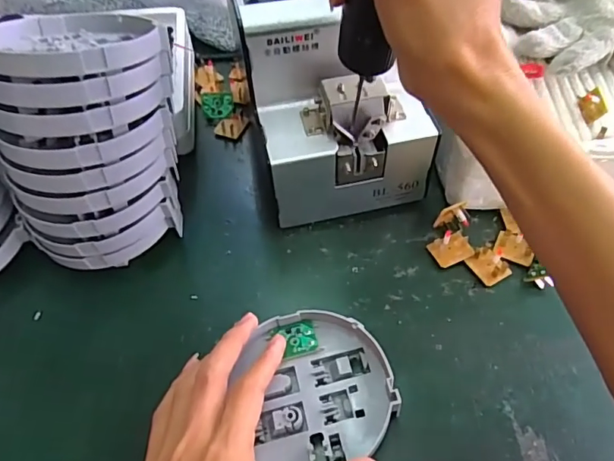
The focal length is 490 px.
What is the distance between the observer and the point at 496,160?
0.724 ft

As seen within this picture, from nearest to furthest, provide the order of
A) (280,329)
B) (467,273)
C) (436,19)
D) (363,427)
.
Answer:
(436,19)
(363,427)
(280,329)
(467,273)

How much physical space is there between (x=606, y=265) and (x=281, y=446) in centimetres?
20.2

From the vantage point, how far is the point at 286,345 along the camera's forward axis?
0.32 metres

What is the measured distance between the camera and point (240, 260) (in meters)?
0.38

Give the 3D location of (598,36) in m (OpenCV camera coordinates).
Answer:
(0.259, -0.172, 0.425)

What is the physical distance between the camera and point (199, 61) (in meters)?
0.53

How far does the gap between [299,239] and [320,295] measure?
5.3 cm

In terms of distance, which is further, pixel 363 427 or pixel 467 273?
pixel 467 273

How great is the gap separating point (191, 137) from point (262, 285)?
160 mm

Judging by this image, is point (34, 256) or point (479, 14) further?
point (34, 256)

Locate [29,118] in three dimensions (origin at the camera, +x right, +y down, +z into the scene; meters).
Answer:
(-0.163, -0.066, 0.307)

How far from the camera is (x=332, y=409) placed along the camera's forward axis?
0.30 m

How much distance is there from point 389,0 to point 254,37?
13.7 cm

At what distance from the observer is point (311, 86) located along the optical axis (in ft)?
1.21

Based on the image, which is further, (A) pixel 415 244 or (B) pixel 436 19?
(A) pixel 415 244

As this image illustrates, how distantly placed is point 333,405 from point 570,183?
0.613ft

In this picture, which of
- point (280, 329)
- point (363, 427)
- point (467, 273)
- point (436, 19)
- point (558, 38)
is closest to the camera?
point (436, 19)

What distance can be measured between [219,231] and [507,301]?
0.747ft

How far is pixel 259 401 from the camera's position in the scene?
28.0cm

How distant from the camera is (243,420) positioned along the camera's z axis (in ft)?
0.88

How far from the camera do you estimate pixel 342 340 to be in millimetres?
325

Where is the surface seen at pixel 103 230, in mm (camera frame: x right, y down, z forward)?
(-136, 0, 345)
